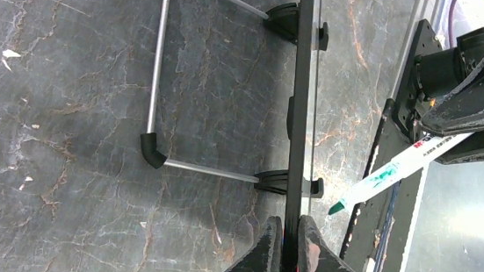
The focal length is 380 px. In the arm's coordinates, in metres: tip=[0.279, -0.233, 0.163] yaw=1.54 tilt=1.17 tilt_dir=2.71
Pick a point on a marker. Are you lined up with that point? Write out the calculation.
Marker: pixel (432, 146)
Going straight down, the gripper lands at: (139, 225)
Offset right in the picture ≈ 0.048 m
Offset up in the picture ≈ 0.032 m
Picture right, in the arm's axes = (cos(yaw), sin(yaw)) = (cos(1.54), sin(1.54)) = (0.031, 1.000)
Picture up, in the arm's axes = (-sin(yaw), cos(yaw)) = (-1.000, 0.031)
Move = offset right × picture right + offset up × picture up = 0.048 × (0.031, 1.000) + 0.032 × (-1.000, 0.031) = (-0.031, 0.049) m
Goal = tip + move = (0.279, -0.233) + (-0.031, 0.049) = (0.248, -0.184) m
Distance to move = √((-0.031)² + 0.049²) = 0.058 m
Lined up (within 0.02 m)? 0.058 ≥ 0.02, so no
